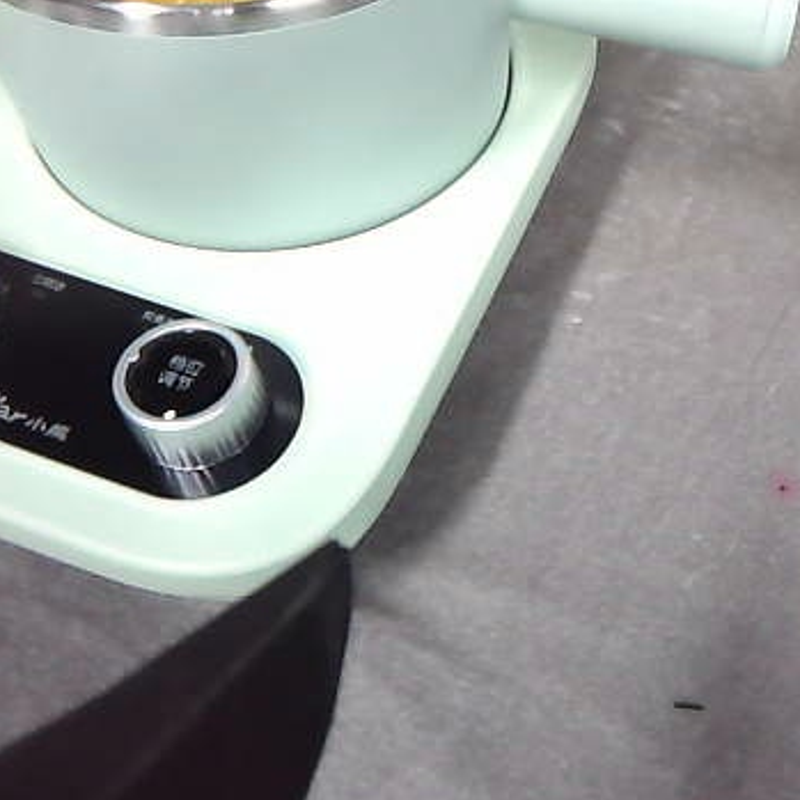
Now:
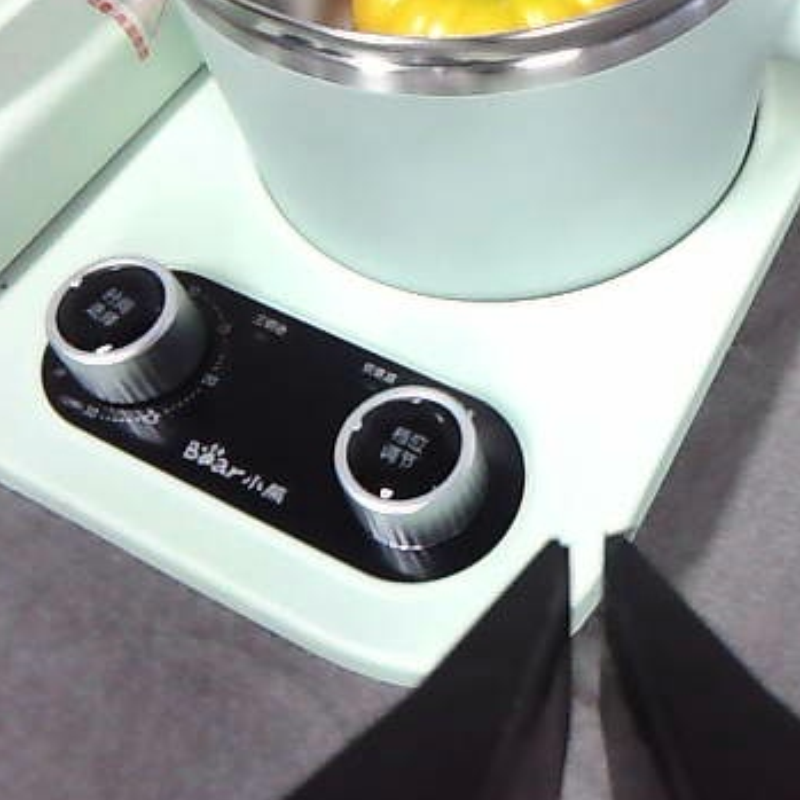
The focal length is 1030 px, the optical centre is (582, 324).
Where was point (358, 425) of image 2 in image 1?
[135, 356]
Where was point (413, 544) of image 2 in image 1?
[196, 464]
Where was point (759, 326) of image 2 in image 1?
[531, 276]
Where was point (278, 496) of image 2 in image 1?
[61, 434]
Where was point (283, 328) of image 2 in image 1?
[61, 285]
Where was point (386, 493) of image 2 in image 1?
[166, 415]
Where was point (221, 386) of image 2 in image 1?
[0, 341]
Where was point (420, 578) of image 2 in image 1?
[203, 495]
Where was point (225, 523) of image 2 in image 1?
[8, 462]
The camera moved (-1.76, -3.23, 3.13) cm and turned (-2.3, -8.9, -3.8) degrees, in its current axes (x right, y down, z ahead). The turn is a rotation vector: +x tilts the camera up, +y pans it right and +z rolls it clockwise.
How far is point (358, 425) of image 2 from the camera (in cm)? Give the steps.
Match in image 1: (135, 356)
Lens distortion: small
With the camera's turn undone = (135, 356) rotated by (2.3, 8.9, 3.8) degrees = (315, 291)
Disparity in y = 291 - 425 = -134 px
Pixels from centre = 291 - 324 = -33 px
Depth = (focal length × move down - pixels from centre × move ahead) / disparity = (1030 × (-3.23) - (-33) × 3.13) / (-134) = (-3326.9 - (-103.29)) / (-134) = -3223.61 / (-134) = 24.1 cm
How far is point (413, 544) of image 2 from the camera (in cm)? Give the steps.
Match in image 1: (196, 464)
Lens distortion: small
With the camera's turn undone = (196, 464) rotated by (2.3, 8.9, 3.8) degrees = (364, 397)
Disparity in y = 397 - 544 = -147 px
Pixels from centre = 397 - 324 = 73 px
Depth = (focal length × move down - pixels from centre × move ahead) / disparity = (1030 × (-3.23) - 73 × 3.13) / (-147) = (-3326.9 - 228.49) / (-147) = -3555.39 / (-147) = 24.2 cm
